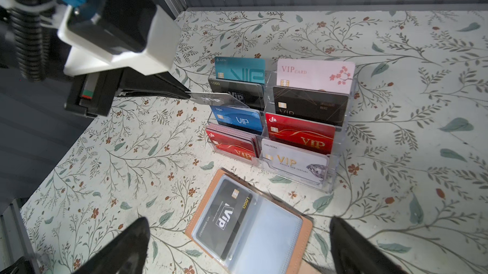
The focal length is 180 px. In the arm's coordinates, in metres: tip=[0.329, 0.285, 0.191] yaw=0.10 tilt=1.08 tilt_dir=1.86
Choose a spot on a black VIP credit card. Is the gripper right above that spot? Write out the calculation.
Black VIP credit card: at (220, 226)
Spot straight below the gripper: (283, 242)
Gap right in the picture ≈ -0.088 m
Gap up in the picture ≈ 0.019 m
Picture right, in the arm's axes = (cos(yaw), sin(yaw)) = (cos(0.10), sin(0.10)) = (0.995, 0.100)
Picture up, in the arm's axes = (-sin(yaw), cos(yaw)) = (-0.100, 0.995)
Move = gap right × picture right + gap up × picture up = -0.088 × (0.995, 0.100) + 0.019 × (-0.100, 0.995) = (-0.089, 0.010) m
Target = tip + move = (0.329, 0.285) + (-0.089, 0.010) = (0.240, 0.295) m
Distance to move = √((-0.089)² + 0.010²) = 0.090 m
Lined up (within 0.02 m)? 0.090 ≥ 0.02, so no
